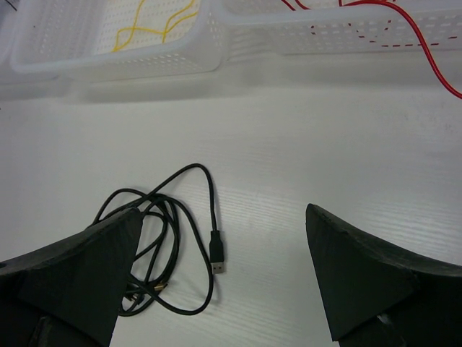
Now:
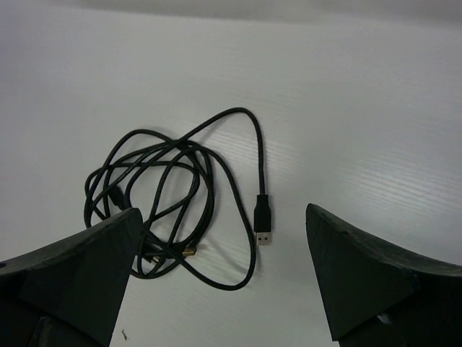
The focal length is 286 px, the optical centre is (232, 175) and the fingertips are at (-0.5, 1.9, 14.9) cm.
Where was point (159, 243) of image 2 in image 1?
[137, 282]
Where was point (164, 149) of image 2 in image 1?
[139, 202]
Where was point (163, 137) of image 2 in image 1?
[139, 193]
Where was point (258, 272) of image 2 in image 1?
[217, 298]
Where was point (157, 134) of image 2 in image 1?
[134, 191]
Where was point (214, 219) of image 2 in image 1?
[180, 257]
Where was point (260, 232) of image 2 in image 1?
[214, 262]
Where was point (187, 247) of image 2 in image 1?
[160, 282]
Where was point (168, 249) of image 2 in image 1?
[144, 287]
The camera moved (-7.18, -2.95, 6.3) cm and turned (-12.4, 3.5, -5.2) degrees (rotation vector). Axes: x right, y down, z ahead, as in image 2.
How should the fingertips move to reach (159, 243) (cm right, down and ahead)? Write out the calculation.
In image 1: (137, 282)
Lens distortion: small
Corrected for the turn = (137, 282) rotated by (12.4, -3.5, 5.2) degrees = (116, 208)
Disparity in x = 116 − 159 = -43 px
Pixels from centre = 116 − 232 = -116 px
Depth = (focal length × move right − pixels from centre × move ahead) / disparity = (286 × (-7.18) − (-116) × 6.3) / (-43) = (-2053.48 − (-730.8)) / (-43) = -1322.68 / (-43) = 30.8 cm
Right of the camera = (x − centre x) × depth / focal length = (159 − 232) × 30.8 / 286 = -7.9 cm
Down from the camera = (y − centre y) × depth / focal length = (243 − 175) × 30.8 / 286 = 7.3 cm
From the fingertips = (right, down, depth) − fingertips = (-7.9, 7.3, 30.8) − (-0.5, 1.9, 14.9) = (-7.4, 5.4, 15.9) cm
Between the fingers? no
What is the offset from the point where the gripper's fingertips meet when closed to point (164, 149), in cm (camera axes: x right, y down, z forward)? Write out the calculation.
In image 1: (139, 202)
Lens distortion: small
Corrected for the turn = (139, 202) rotated by (12.4, -3.5, 5.2) degrees = (119, 130)
Disparity in x = 119 − 164 = -45 px
Pixels from centre = 119 − 232 = -113 px
Depth = (focal length × move right − pixels from centre × move ahead) / disparity = (286 × (-7.18) − (-113) × 6.3) / (-45) = (-2053.48 − (-711.9)) / (-45) = -1341.58 / (-45) = 29.8 cm
Right of the camera = (x − centre x) × depth / focal length = (164 − 232) × 29.8 / 286 = -7.1 cm
Down from the camera = (y − centre y) × depth / focal length = (149 − 175) × 29.8 / 286 = -2.7 cm
From the fingertips = (right, down, depth) − fingertips = (-7.1, -2.7, 29.8) − (-0.5, 1.9, 14.9) = (-6.6, -4.6, 14.9) cm
Between the fingers? no
